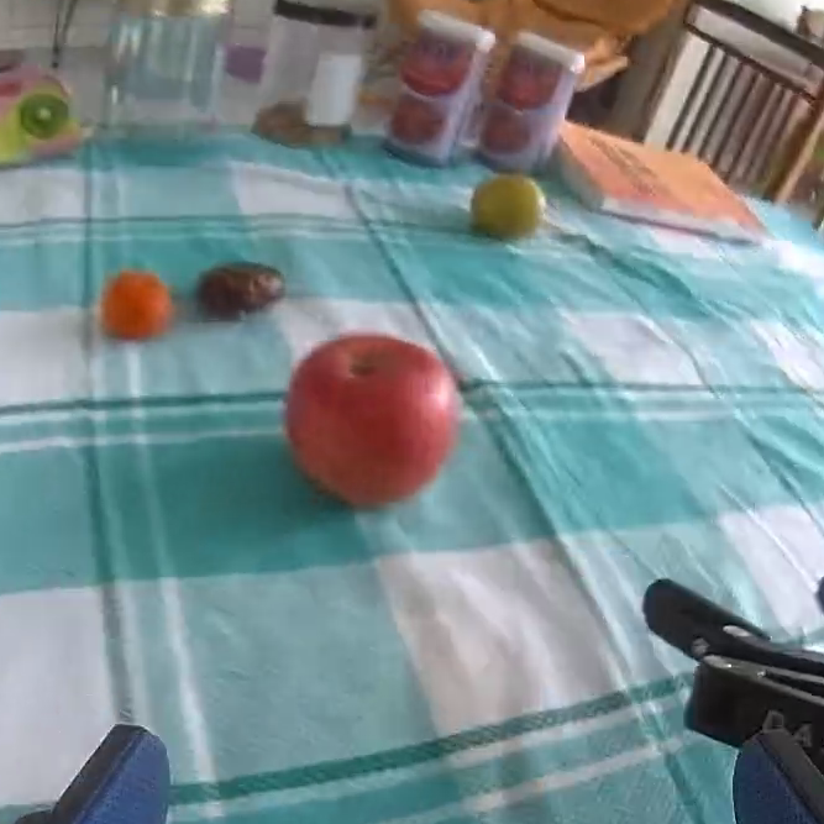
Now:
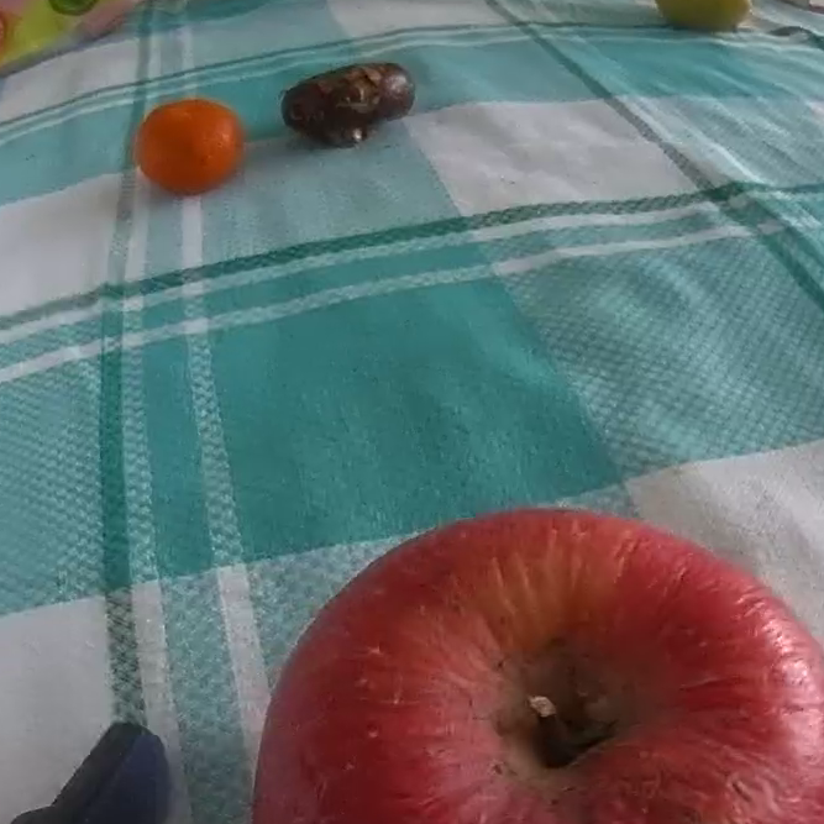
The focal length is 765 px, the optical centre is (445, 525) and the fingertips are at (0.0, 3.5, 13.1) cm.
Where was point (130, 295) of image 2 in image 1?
[97, 409]
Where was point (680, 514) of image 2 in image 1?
[399, 579]
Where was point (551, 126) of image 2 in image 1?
[369, 323]
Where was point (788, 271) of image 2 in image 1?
[495, 445]
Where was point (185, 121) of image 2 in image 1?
[138, 291]
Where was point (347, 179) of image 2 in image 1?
[234, 348]
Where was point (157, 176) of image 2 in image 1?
[114, 326]
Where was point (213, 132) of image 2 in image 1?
[155, 303]
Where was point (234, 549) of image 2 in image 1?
[171, 575]
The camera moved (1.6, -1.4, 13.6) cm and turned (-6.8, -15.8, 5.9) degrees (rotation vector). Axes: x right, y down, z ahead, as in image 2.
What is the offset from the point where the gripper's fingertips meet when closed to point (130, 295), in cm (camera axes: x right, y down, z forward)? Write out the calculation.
Match in image 1: (97, 409)
Lens distortion: too large to triangulate
Depth ~ 18.3 cm
Right of the camera ~ -8.3 cm
Down from the camera ~ -6.1 cm
Offset = (right, down, depth) - fingertips = (-8.3, -6.1, 18.3) - (0.0, 3.5, 13.1) = (-8.3, -9.6, 5.2) cm
Between the fingers? no
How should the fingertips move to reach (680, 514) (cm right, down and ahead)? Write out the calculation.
Match in image 1: (399, 579)
Lens distortion: too large to triangulate
Depth ~ 14.1 cm
Right of the camera ~ 4.5 cm
Down from the camera ~ -0.2 cm
Offset = (right, down, depth) - fingertips = (4.5, -0.2, 14.1) - (0.0, 3.5, 13.1) = (4.5, -3.7, 1.0) cm
Between the fingers? no
